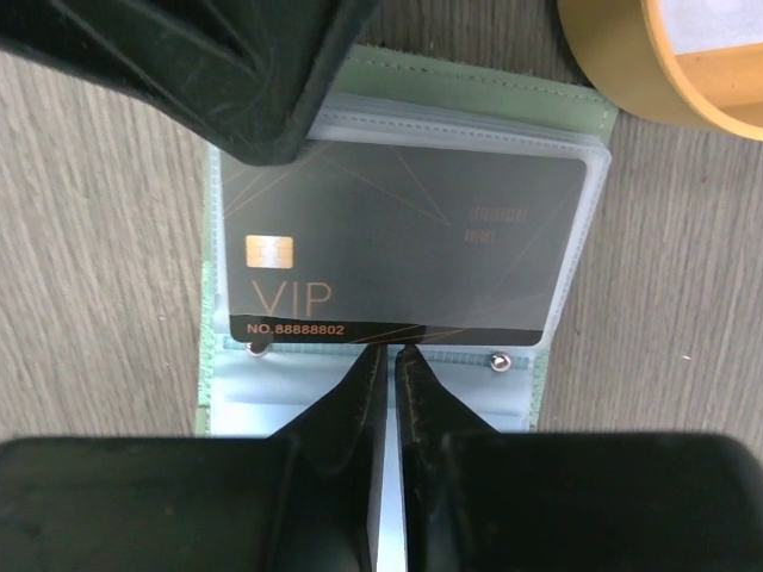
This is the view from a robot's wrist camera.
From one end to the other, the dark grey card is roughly 0.084 m.
